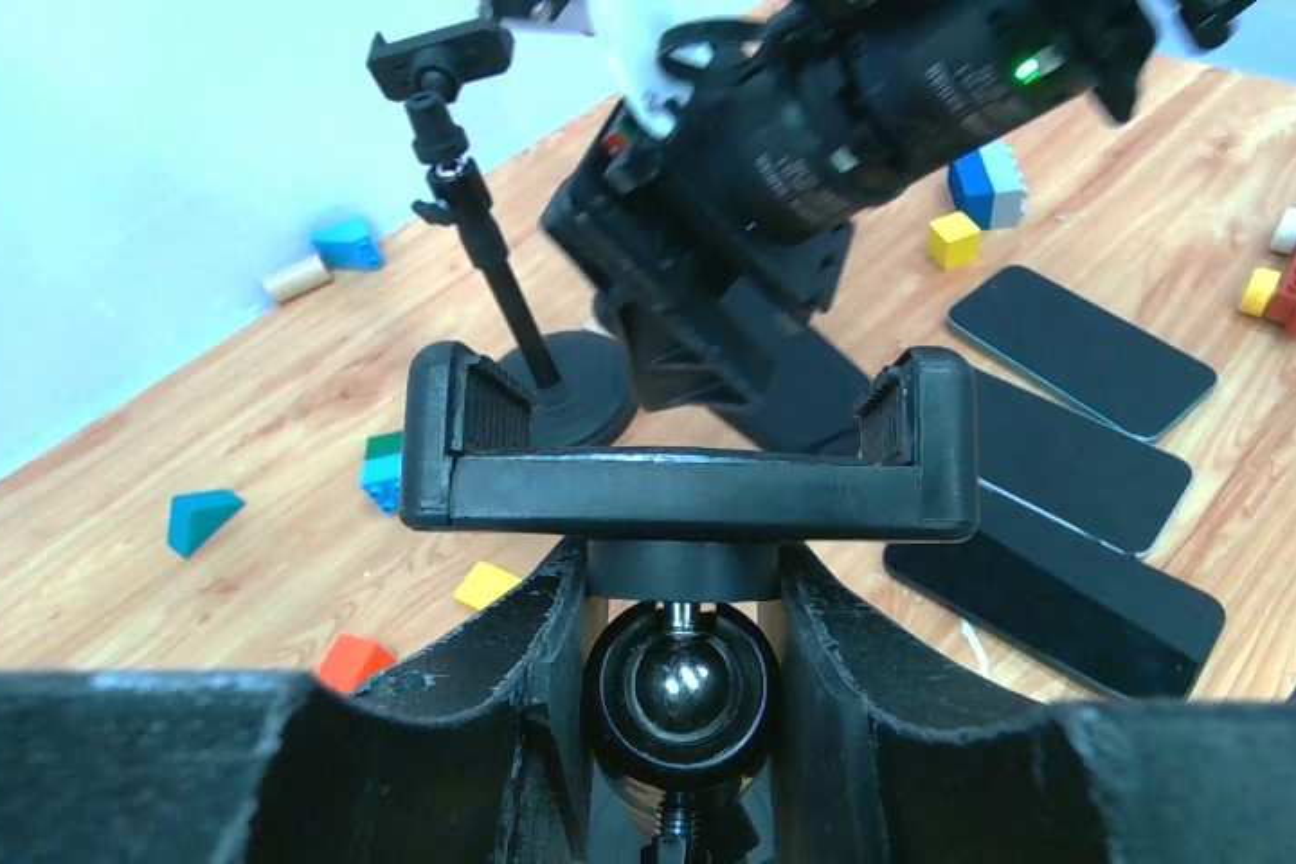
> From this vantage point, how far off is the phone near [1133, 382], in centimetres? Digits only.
44.3
